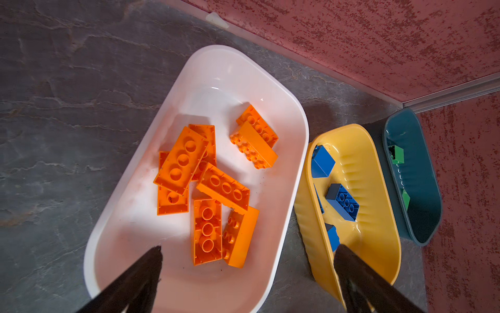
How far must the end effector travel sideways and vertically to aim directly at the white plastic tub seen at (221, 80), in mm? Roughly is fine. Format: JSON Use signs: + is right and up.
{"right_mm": -31, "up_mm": 66}
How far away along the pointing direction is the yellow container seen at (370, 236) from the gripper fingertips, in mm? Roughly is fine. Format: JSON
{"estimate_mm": 168}
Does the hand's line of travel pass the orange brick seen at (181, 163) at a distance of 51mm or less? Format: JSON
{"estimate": false}
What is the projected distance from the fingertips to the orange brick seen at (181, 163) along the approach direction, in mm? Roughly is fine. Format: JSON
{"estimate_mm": 107}
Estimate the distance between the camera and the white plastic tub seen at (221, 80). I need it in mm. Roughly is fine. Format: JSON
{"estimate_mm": 228}
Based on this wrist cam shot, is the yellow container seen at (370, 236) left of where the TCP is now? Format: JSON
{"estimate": false}
